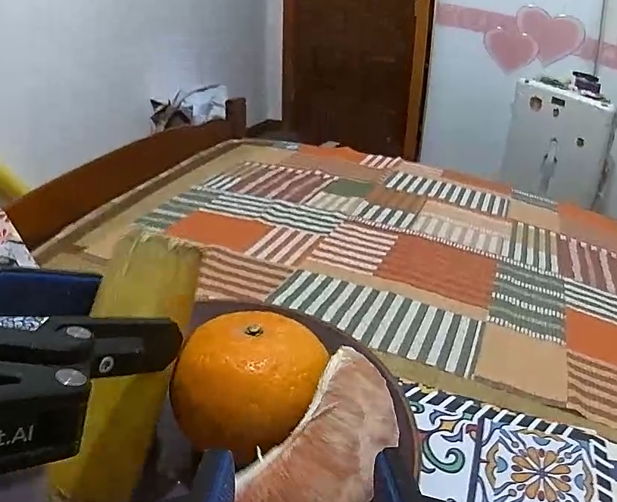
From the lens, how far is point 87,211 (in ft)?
2.936

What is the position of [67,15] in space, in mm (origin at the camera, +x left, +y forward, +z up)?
(814, 1345, 876)

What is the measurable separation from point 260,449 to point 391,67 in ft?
8.627

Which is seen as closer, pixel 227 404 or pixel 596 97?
pixel 227 404

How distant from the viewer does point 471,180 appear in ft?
3.826

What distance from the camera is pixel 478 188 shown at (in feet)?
3.640

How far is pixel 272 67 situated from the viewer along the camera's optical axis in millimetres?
2775

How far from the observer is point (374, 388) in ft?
0.560

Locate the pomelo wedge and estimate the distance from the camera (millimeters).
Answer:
(315, 475), 140 millimeters

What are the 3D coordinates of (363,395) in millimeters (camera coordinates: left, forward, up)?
(-20, 165, -52)

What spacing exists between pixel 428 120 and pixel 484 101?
0.873 feet

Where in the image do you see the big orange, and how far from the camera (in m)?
[248, 378], 0.160 m

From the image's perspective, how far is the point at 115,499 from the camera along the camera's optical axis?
13.9 cm

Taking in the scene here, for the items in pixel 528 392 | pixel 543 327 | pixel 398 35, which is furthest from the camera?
pixel 398 35

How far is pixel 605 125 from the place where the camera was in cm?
131.5

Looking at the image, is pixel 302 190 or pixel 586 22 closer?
pixel 302 190

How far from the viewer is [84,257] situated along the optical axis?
760 mm

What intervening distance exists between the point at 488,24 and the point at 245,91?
56.11 inches

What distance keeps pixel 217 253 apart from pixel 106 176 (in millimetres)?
367

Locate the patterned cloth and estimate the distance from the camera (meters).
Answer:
(532,475), 0.186 meters
